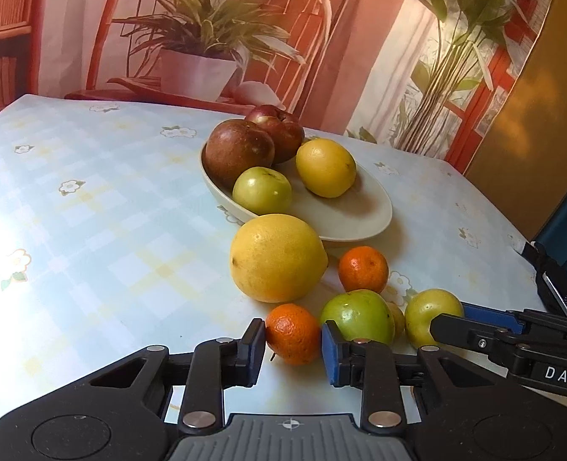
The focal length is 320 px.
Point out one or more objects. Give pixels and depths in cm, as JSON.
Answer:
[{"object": "big yellow citrus", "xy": [276, 257], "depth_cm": 16.6}, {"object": "small mandarin", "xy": [291, 333], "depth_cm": 13.4}, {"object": "green apple", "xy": [358, 317], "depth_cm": 14.6}, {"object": "worktop", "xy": [87, 237], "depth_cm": 18.7}]

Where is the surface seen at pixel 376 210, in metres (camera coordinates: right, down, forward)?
(0.090, -0.020, 0.298)

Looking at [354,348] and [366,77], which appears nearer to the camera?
[354,348]

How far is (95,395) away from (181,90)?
52.5 cm

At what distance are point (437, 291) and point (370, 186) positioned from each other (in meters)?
0.170

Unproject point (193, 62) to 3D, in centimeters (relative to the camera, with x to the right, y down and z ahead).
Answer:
(-14.8, -27.9, 45.6)

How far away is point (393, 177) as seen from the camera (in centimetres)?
41.8

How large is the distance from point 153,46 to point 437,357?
0.548m

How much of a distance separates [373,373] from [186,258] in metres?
0.155

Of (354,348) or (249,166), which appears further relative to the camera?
(249,166)

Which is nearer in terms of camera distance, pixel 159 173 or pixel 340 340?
pixel 340 340

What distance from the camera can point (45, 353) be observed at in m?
0.121

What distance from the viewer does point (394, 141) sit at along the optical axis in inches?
25.25

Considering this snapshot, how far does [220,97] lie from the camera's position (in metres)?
0.505

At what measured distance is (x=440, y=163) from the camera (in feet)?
1.928

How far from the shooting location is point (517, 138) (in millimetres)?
609

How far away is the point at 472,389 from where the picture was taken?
0.061m

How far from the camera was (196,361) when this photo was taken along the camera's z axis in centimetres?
8.3
